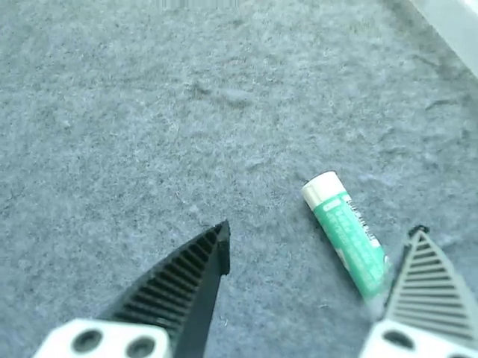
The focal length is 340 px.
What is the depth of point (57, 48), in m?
0.258
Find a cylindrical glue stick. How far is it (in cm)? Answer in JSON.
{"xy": [347, 235], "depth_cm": 15.9}
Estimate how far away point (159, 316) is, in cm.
8.5
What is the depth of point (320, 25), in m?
0.214
